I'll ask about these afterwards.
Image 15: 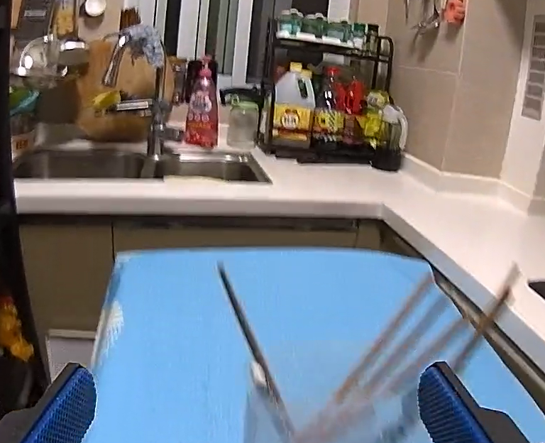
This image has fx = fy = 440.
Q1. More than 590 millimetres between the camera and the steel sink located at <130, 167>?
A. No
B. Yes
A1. B

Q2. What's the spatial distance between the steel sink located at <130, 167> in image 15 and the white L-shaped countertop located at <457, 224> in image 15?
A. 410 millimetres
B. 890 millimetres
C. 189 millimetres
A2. B

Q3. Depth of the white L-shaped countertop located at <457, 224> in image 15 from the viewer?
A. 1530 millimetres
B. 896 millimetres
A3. B

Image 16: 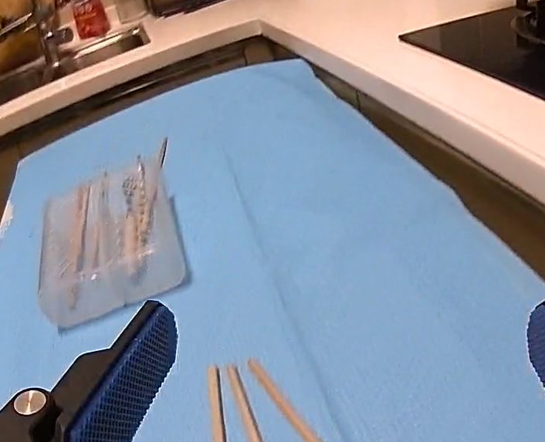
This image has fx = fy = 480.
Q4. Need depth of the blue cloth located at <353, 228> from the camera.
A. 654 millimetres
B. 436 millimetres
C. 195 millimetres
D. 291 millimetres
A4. B

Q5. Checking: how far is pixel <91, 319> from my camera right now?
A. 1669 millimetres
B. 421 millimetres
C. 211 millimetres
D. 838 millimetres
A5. B

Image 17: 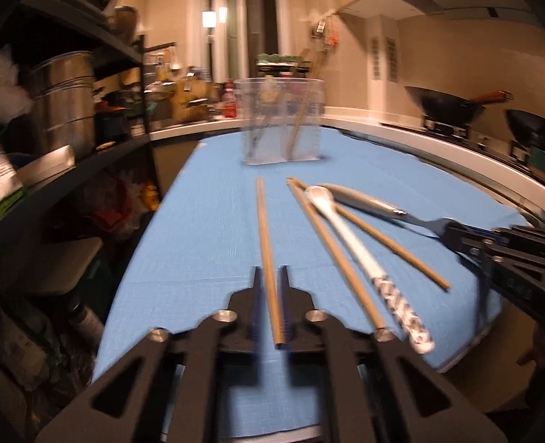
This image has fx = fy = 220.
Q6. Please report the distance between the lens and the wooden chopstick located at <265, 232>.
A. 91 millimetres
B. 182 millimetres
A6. B

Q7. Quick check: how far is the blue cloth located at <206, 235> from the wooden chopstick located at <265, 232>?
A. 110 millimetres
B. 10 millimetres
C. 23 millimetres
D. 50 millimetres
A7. D

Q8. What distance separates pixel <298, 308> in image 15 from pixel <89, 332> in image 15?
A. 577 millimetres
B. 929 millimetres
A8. A

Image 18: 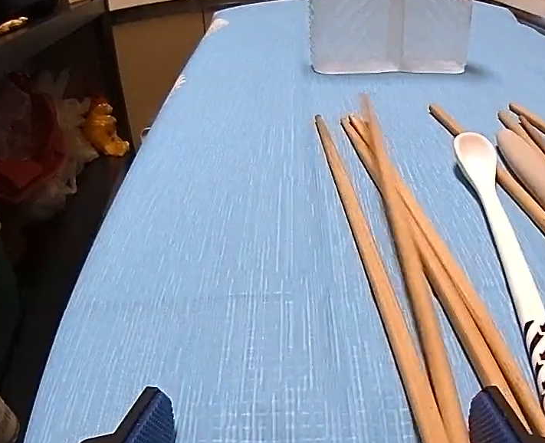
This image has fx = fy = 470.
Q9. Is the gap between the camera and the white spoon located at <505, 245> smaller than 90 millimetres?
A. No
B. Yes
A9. A

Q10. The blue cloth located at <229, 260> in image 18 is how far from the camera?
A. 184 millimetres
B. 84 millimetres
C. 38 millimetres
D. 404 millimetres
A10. A

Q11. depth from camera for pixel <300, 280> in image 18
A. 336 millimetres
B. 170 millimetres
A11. B

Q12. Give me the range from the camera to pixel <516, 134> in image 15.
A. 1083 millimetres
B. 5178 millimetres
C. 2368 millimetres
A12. A

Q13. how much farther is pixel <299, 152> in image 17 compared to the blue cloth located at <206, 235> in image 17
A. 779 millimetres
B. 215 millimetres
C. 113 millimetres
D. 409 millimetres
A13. B

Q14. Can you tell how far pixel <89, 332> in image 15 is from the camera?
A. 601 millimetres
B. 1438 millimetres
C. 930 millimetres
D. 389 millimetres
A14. C

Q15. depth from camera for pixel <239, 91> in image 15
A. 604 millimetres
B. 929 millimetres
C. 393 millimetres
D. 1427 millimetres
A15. D

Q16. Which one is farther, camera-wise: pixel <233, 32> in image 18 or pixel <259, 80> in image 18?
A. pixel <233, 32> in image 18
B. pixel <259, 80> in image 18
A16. A

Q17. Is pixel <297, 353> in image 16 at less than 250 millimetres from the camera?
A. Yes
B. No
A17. B

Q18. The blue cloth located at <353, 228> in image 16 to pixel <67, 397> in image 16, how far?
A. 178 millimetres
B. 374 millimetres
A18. B

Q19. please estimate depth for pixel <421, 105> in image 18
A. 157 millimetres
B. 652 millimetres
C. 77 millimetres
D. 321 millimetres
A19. D

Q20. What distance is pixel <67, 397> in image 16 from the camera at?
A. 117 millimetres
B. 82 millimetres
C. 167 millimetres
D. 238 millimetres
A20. B

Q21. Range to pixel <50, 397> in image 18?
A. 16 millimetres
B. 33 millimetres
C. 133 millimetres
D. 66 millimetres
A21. C

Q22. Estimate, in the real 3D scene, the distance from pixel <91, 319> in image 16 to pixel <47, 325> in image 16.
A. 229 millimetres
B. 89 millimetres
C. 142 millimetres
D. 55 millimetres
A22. D

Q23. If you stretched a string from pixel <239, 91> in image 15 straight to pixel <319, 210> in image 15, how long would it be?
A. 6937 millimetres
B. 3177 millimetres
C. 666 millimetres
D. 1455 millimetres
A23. C

